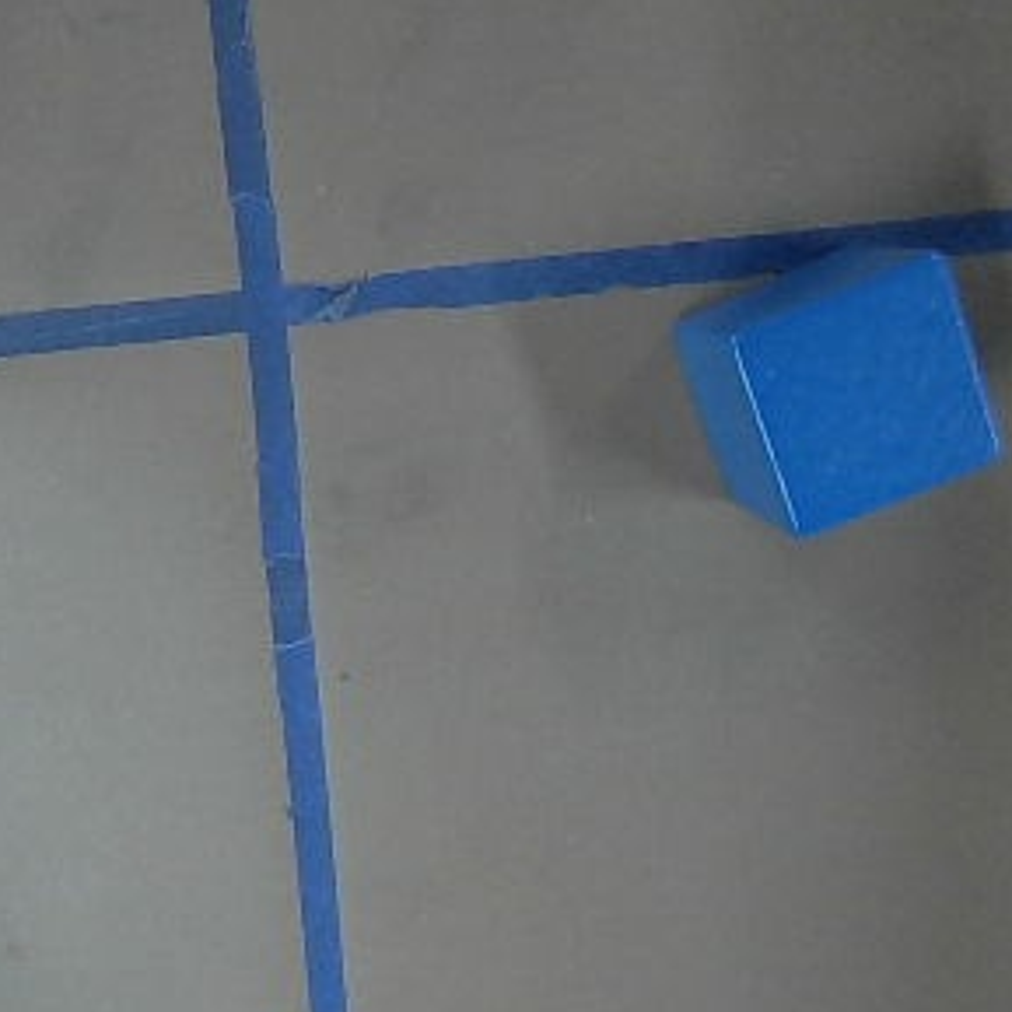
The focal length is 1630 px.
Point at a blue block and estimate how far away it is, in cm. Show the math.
Position in the image: (838, 379)
Endpoints: (707, 436), (971, 340)
Apparent span = √((971 − 707)² + (436 − 340)²) = 281 px
Real span ≈ 6.4 cm
Distance = focal length × real span / apparent span = 1630 × 6.4 / 281 = 37.1 cm
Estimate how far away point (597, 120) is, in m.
0.388
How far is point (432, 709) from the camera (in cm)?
42.5
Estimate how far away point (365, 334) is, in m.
0.400
